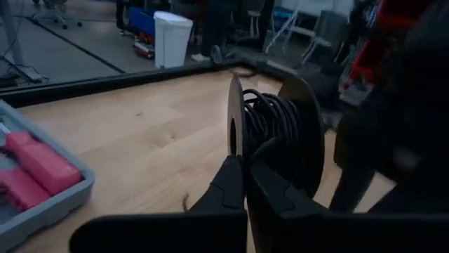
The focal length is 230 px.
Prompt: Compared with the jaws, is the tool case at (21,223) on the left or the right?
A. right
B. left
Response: B

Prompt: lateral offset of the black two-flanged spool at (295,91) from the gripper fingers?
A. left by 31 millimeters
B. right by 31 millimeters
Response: B

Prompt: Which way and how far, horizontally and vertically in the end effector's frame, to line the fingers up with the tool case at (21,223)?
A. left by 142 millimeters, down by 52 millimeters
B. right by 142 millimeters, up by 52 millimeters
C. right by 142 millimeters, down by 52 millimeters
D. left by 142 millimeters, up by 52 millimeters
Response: A

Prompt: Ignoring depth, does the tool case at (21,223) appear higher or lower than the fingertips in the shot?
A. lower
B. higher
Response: A

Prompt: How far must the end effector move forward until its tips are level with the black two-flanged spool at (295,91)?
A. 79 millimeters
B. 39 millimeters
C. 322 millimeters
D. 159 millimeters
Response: B

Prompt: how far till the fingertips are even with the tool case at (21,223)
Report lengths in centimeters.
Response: 1.9 centimeters.

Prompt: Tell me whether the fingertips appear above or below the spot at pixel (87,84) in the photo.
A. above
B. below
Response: B

